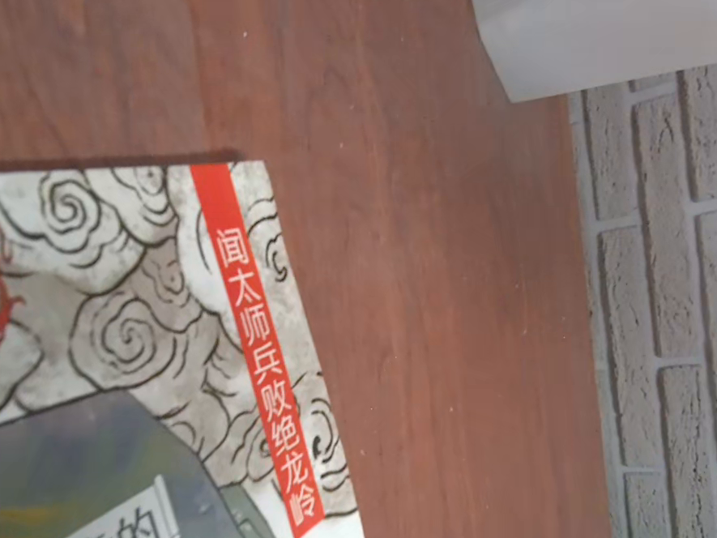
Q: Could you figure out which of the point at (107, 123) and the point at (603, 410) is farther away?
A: the point at (603, 410)
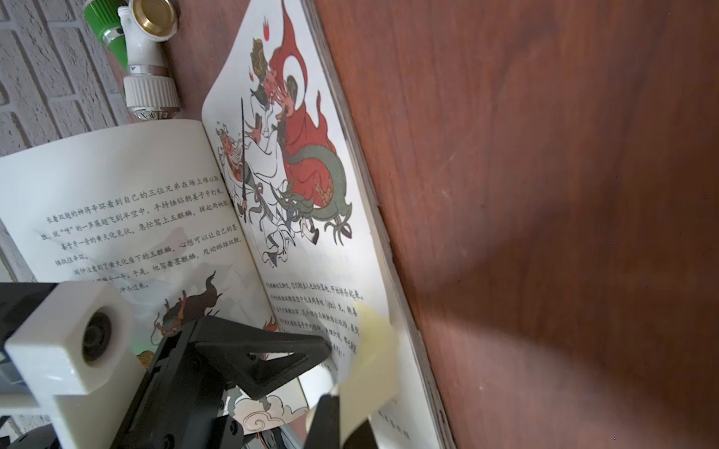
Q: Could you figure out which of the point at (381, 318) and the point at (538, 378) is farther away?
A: the point at (381, 318)
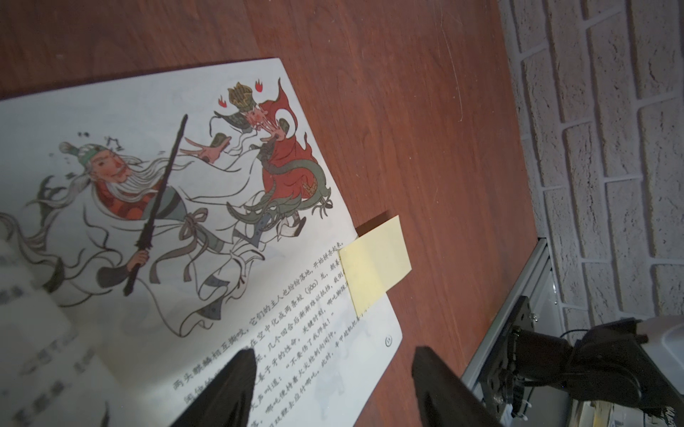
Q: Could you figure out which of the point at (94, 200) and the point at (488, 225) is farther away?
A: the point at (488, 225)
